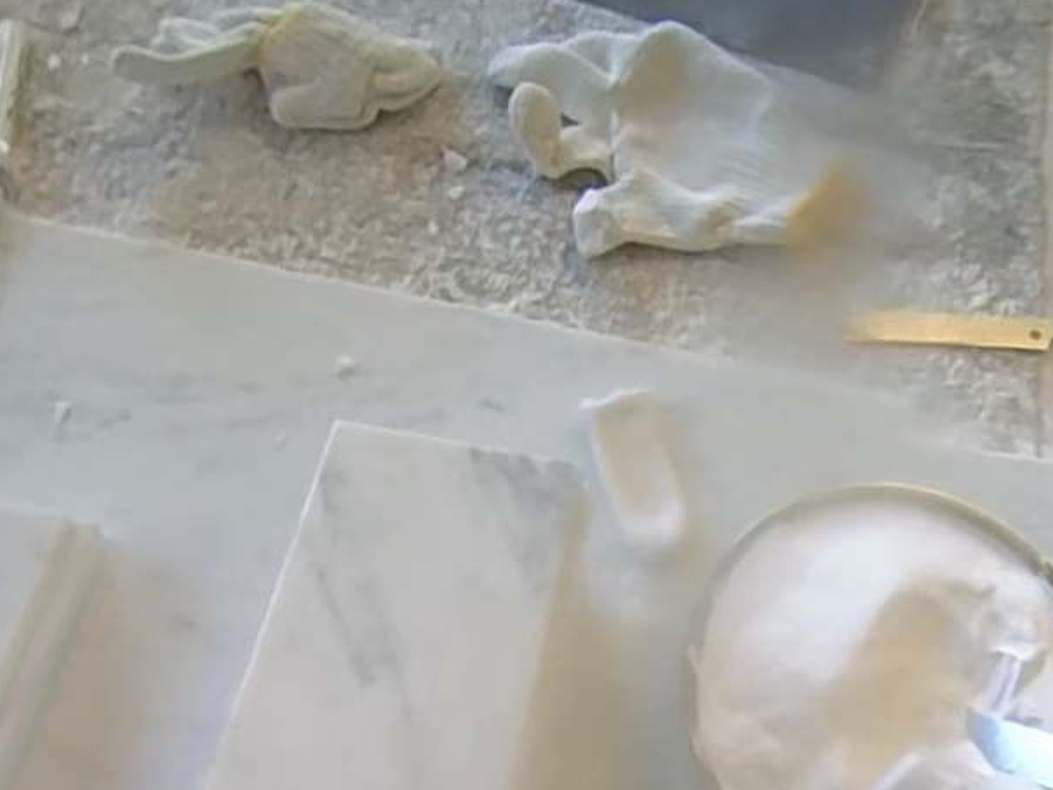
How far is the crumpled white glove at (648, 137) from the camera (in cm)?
52.4
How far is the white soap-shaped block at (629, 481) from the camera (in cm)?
43.6
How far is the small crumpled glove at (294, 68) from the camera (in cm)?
52.2
